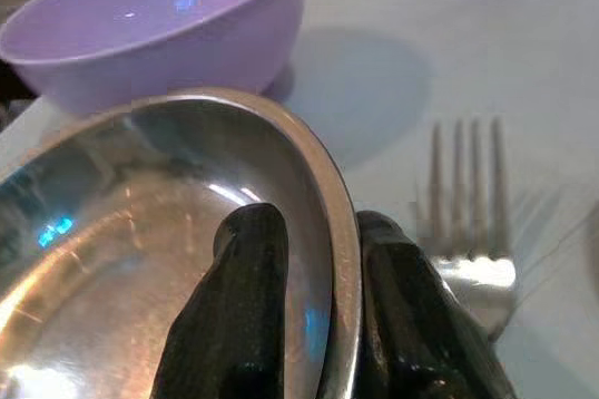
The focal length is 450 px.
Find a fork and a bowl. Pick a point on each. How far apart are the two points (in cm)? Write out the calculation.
Fork: pixel (470, 254), depth ~ 13.5 cm
Bowl: pixel (196, 9), depth ~ 24.4 cm
Offset across the image ~ 15.5 cm
Depth offset = 24.4 - 13.5 = 10.9 cm
Total distance = sqrt(offset across the image**2 + depth offset**2) = sqrt(15.5**2 + 10.9**2) = 18.9 cm
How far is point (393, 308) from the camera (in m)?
0.065
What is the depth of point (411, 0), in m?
0.266
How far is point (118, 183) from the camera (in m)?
0.165
